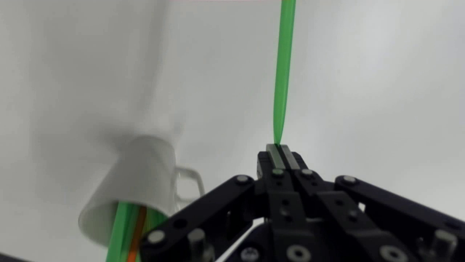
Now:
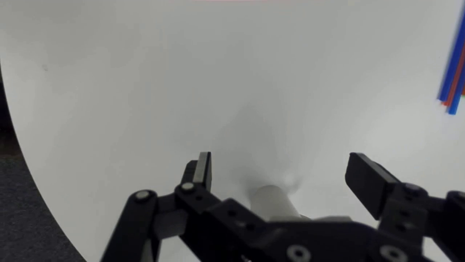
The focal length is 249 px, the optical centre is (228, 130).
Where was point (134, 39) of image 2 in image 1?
out of view
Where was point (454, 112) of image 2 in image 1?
out of view
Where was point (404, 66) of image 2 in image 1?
out of view
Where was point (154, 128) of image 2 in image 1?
out of view
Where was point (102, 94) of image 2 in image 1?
out of view
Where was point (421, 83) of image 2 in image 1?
out of view
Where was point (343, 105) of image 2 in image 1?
out of view
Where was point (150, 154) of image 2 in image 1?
out of view
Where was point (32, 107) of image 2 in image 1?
out of view
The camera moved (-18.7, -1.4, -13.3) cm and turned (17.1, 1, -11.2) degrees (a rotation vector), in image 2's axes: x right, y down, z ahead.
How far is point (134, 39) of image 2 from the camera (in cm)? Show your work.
In image 1: out of view, so can't triangulate
Estimated depth ≈ 34.3 cm
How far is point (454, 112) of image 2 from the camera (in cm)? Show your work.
In image 1: out of view, so can't triangulate
Estimated depth ≈ 37.4 cm
